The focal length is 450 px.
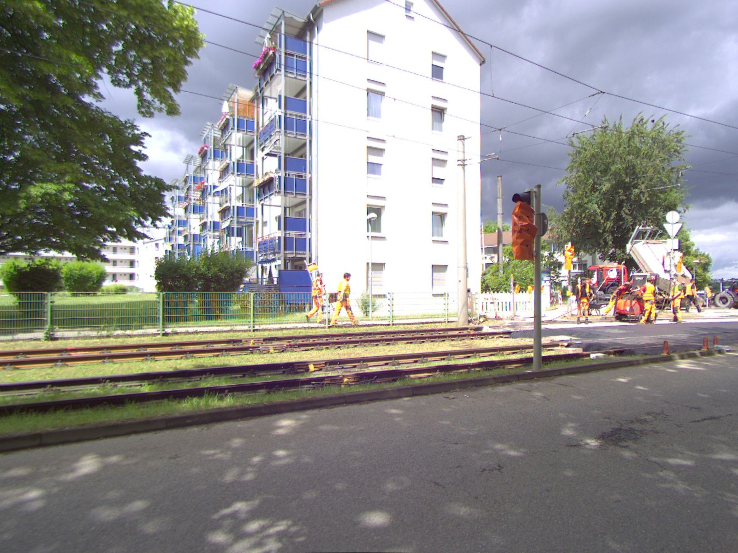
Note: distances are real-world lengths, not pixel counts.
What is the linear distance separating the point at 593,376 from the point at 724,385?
5.89 ft

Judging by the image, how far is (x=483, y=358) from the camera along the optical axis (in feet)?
29.1

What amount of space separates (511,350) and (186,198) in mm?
40233

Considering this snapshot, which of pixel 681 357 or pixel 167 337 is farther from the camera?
pixel 167 337

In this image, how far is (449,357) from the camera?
1005cm

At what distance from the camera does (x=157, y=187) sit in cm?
1574

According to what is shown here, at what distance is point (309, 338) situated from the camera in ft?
40.7

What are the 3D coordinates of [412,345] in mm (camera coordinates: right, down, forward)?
(1078, 1684, 11430)

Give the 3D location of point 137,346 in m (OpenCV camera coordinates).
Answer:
(-5.30, 1.54, 10.31)

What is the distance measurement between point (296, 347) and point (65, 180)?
7634 millimetres

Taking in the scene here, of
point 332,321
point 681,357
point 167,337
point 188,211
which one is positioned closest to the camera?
point 681,357

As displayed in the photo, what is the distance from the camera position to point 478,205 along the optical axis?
85.5ft

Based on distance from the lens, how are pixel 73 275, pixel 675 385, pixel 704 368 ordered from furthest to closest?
1. pixel 73 275
2. pixel 704 368
3. pixel 675 385

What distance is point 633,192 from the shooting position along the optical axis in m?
46.2

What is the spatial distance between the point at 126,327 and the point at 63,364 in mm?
5034

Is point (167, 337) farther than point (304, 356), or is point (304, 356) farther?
point (167, 337)

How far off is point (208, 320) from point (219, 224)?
17.6 metres

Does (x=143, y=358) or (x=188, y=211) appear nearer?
(x=143, y=358)

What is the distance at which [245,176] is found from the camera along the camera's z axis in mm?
30275

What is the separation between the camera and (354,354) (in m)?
9.99

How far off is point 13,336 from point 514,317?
15.7m

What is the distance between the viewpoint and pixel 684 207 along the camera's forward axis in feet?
163

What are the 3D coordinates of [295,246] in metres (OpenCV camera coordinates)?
(-3.50, -1.38, 21.60)
